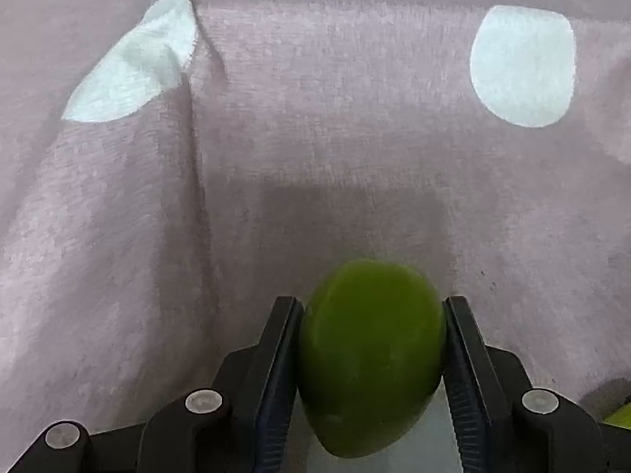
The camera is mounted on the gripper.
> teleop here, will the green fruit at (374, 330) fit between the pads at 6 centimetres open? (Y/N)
Y
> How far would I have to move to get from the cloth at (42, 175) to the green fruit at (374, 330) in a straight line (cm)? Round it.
~12 centimetres
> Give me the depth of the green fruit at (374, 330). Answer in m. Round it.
~0.10 metres
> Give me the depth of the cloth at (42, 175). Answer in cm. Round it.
~14 centimetres
